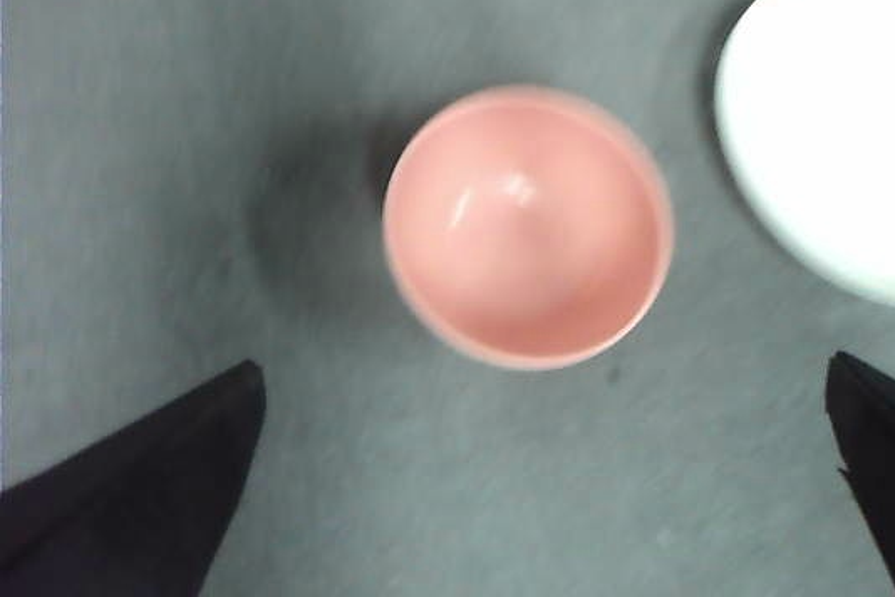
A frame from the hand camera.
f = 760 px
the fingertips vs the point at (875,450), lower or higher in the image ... Higher
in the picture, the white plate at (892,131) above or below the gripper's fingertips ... Above
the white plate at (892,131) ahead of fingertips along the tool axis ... 0.311 m
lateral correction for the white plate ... Right 0.192 m
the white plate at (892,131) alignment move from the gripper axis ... Right 0.192 m, down 0.046 m
